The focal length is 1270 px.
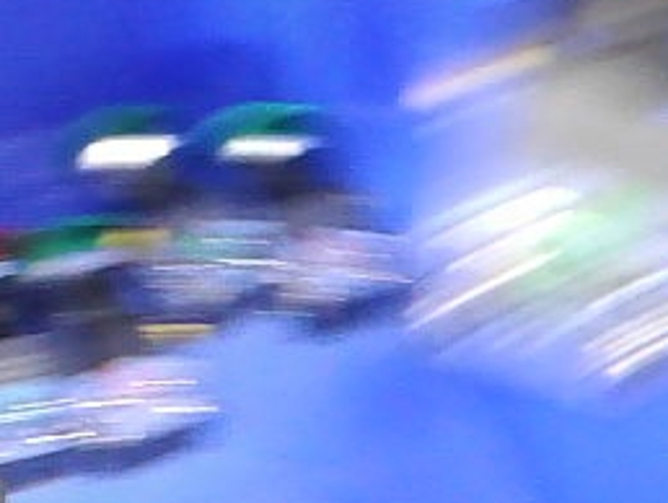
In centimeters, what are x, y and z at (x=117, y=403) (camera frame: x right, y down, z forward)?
(-6.4, 4.5, 37.8)

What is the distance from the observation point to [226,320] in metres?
0.413

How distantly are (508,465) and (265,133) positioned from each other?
0.451 ft

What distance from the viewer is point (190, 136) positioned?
431mm

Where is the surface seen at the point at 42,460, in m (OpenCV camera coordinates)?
(-0.085, 0.061, 0.372)

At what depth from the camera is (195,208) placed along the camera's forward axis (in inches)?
16.42

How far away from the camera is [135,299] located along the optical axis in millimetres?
397

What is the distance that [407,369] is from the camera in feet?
1.403

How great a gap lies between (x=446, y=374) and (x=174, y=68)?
0.147 metres

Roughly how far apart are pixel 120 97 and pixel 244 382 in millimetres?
116

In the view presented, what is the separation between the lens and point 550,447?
1.311 feet

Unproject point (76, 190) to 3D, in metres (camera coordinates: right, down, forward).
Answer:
(-0.091, -0.021, 0.447)

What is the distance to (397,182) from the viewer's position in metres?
0.435

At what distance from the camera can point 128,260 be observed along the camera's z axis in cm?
40.0

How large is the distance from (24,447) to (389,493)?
0.114 meters

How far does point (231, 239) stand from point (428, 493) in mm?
103

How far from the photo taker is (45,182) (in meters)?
0.446
